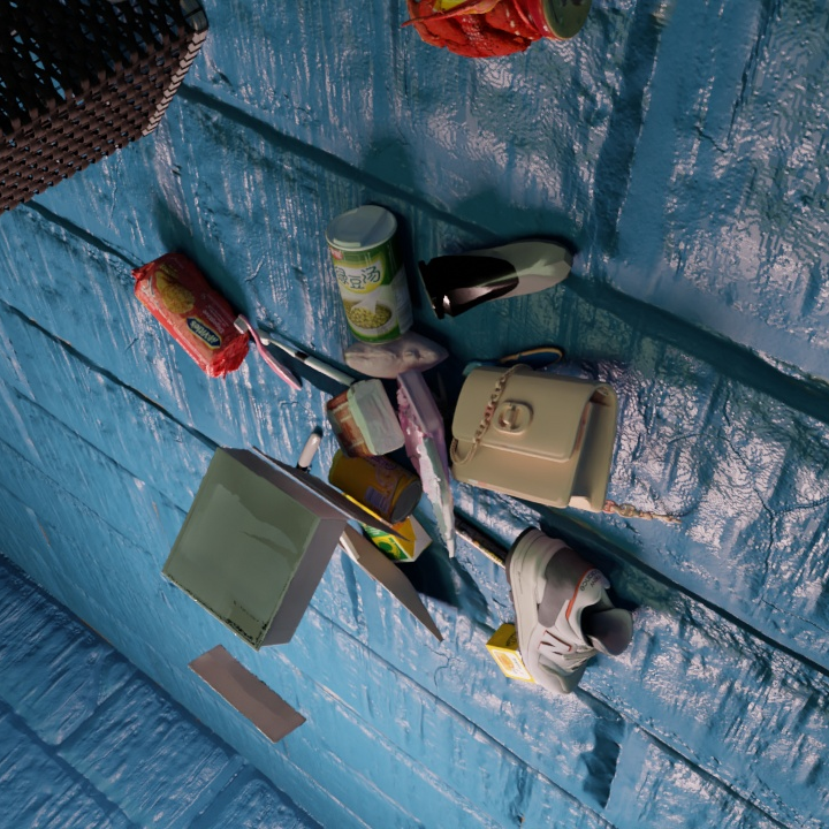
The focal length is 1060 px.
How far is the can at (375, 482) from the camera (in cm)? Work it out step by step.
Edge pixels: (333, 456), (415, 508)
Physical size ≈ 11.8 cm
Size in the image = √((415 - 333)² + (508 - 456)²) = 97 px
Depth = focal length × physical size / size in the image = 1060 × 11.8 / 97 = 128.9 cm
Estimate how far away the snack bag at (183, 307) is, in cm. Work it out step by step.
Edge pixels: (147, 263), (240, 366)
Physical size ≈ 17.3 cm
Size in the image = √((240 - 147)² + (366 - 263)²) = 139 px
Depth = focal length × physical size / size in the image = 1060 × 17.3 / 139 = 131.9 cm
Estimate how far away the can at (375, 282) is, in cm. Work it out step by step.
Edge pixels: (357, 207), (379, 342)
Physical size ≈ 13.2 cm
Size in the image = √((379 - 357)² + (342 - 207)²) = 137 px
Depth = focal length × physical size / size in the image = 1060 × 13.2 / 137 = 102.1 cm
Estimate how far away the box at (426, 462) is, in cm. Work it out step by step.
Edge pixels: (409, 370), (452, 557)
Physical size ≈ 19.8 cm
Size in the image = √((452 - 409)² + (557 - 370)²) = 192 px
Depth = focal length × physical size / size in the image = 1060 × 19.8 / 192 = 109.3 cm
